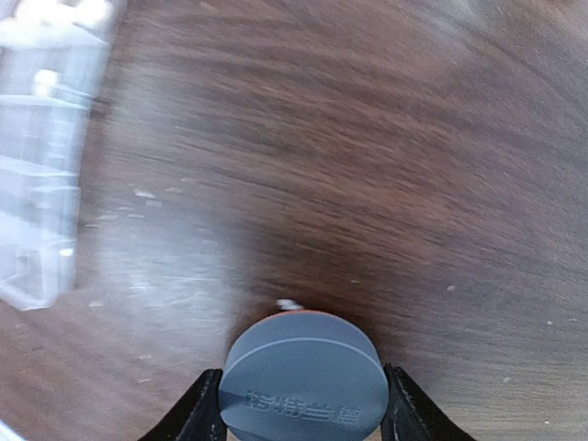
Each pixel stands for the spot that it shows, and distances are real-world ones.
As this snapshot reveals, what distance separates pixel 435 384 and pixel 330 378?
57mm

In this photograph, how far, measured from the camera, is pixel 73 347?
0.337 ft

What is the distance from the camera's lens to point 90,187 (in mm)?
94

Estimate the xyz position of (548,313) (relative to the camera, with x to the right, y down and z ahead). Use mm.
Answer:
(106, 40, 98)

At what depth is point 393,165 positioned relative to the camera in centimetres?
9.2

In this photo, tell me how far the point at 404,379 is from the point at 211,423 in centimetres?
5.4

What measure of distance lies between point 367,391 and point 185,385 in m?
0.071

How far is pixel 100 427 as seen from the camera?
109mm

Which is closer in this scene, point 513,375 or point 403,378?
point 403,378

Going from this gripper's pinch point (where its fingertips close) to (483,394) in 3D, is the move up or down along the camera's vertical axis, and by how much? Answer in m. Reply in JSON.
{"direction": "down", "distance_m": 0.022}

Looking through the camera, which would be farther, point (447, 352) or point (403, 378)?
point (447, 352)

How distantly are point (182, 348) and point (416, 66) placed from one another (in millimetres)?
126

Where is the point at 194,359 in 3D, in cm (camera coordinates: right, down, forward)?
(-3.8, 5.2, 10.1)

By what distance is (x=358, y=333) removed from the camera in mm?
84

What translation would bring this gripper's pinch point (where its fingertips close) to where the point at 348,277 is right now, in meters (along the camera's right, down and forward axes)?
(0.014, -0.036, 0.004)

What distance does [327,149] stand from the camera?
0.092 m

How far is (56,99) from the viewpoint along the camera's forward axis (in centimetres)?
8.7

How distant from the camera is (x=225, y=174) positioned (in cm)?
9.3

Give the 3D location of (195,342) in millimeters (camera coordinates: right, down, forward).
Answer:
(-37, 44, 100)

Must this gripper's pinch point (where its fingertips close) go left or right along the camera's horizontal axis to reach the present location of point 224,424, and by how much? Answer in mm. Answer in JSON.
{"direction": "left", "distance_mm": 24}

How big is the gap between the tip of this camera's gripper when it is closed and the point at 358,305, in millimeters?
32

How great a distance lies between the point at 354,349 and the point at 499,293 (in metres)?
0.064

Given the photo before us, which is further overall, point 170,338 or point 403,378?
point 170,338

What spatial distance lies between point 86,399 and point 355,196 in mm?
150

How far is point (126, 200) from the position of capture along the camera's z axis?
0.094 metres
